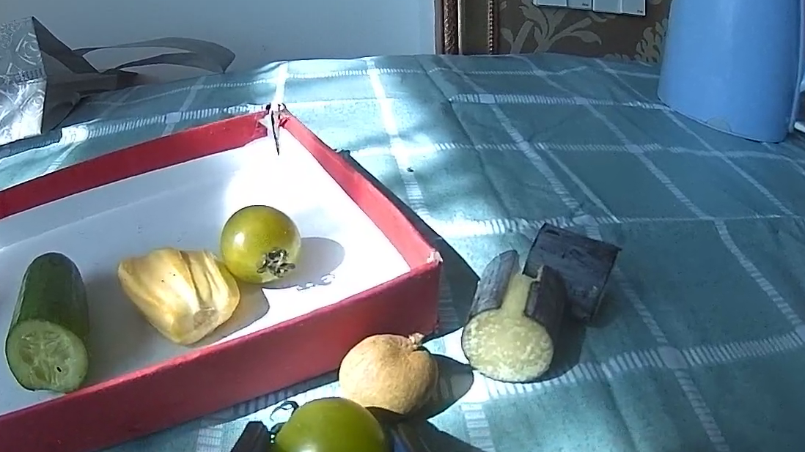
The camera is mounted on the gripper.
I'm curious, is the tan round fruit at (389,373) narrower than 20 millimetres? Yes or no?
no

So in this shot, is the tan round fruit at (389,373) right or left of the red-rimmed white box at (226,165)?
right

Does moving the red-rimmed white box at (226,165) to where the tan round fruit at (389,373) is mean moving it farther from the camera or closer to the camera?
closer

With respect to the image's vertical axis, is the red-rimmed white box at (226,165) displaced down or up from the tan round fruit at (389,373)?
up

